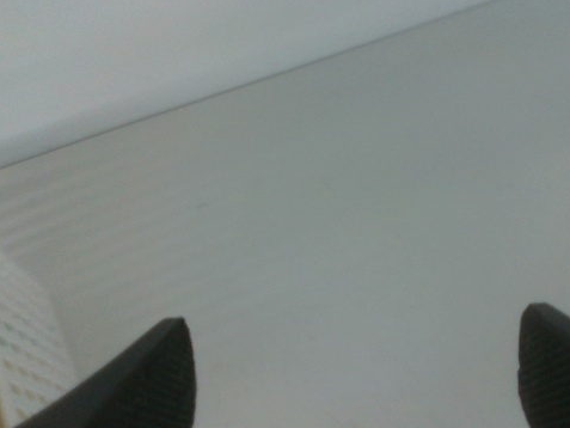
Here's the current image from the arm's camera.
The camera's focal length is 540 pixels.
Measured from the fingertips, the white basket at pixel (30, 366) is 0.294 meters away.
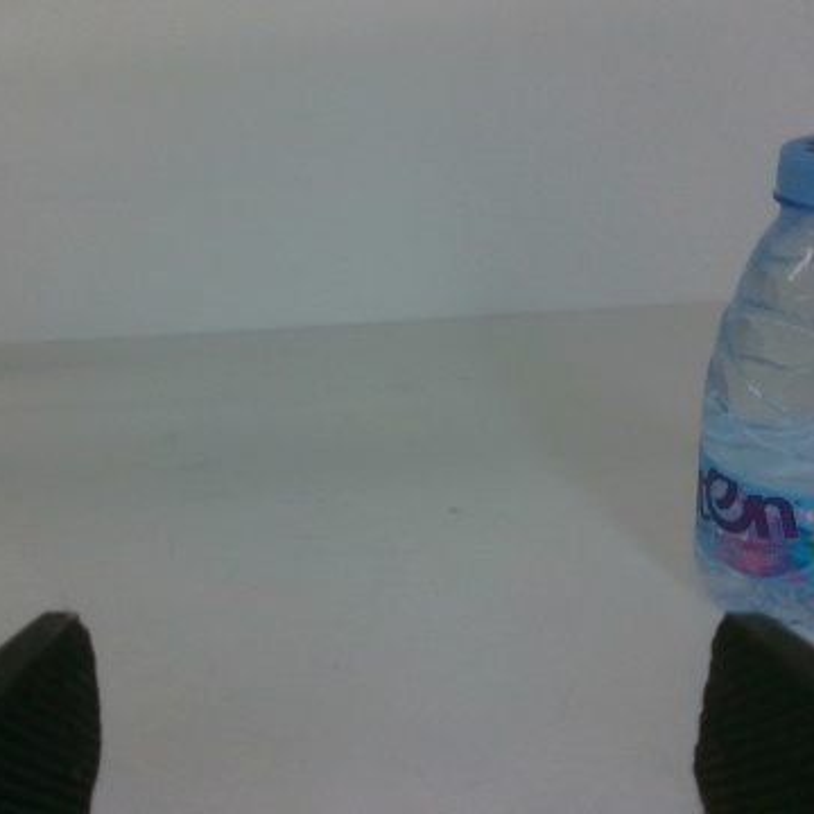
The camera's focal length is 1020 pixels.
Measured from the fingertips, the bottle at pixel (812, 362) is 0.242 meters away.
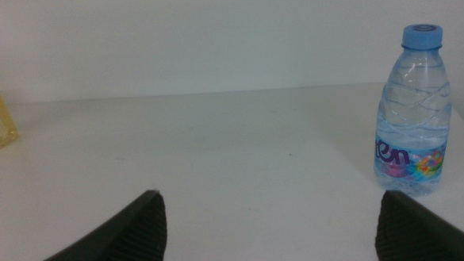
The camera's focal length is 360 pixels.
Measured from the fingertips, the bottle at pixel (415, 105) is 0.243 meters away.
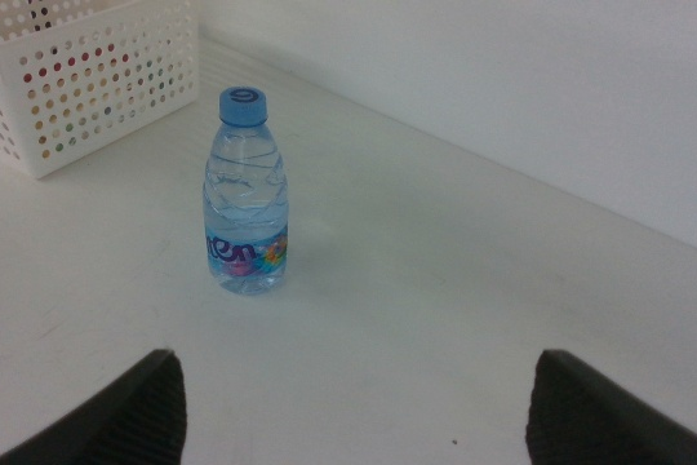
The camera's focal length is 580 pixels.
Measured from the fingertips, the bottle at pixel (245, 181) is 0.293 meters away.
